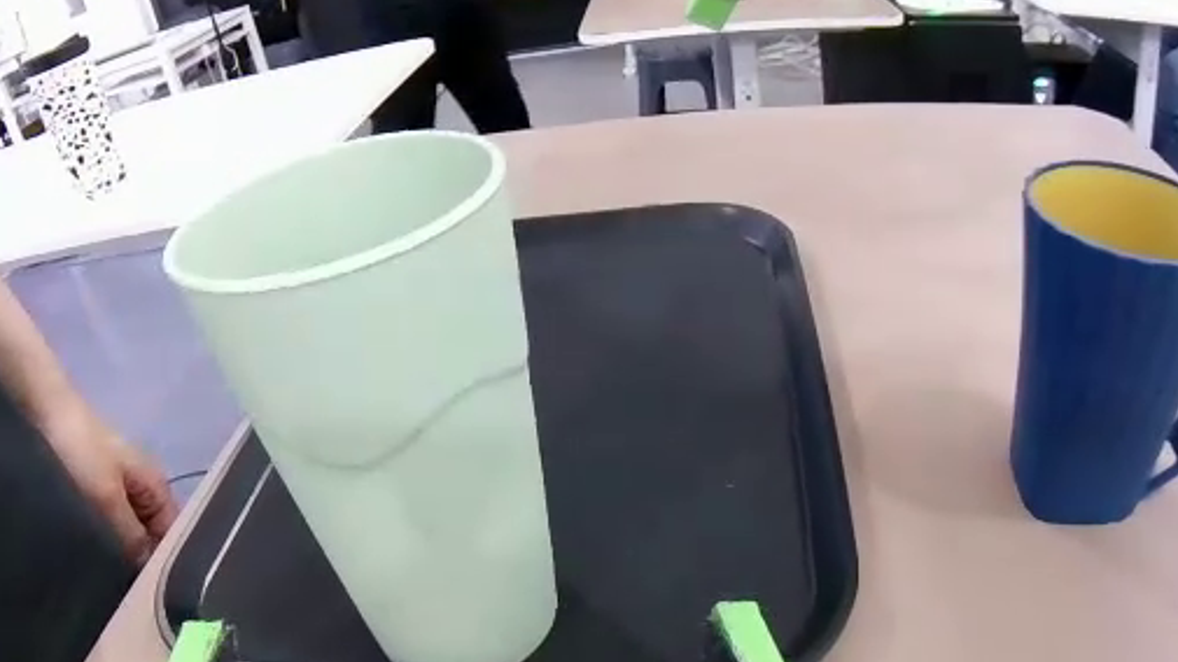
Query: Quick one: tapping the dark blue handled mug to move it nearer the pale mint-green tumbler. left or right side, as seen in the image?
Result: right
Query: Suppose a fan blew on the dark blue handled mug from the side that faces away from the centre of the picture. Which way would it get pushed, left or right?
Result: left
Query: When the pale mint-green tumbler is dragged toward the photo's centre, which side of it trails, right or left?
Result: left
